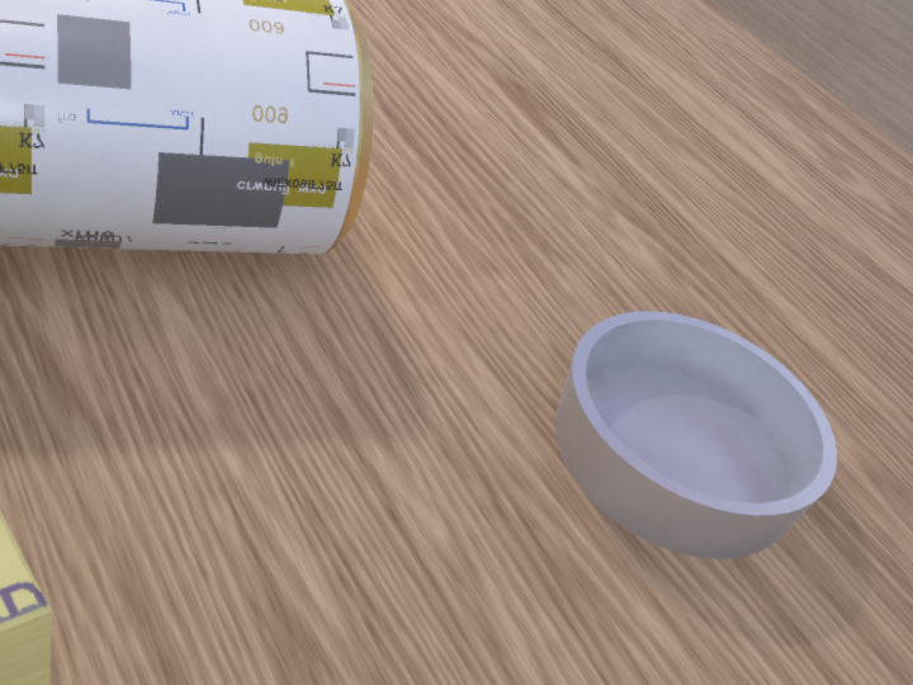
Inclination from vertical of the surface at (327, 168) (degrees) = 13
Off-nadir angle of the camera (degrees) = 51
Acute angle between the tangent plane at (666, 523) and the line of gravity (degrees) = 6
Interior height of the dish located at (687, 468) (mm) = 16
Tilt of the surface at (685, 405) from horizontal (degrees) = 0
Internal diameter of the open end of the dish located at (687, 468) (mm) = 67
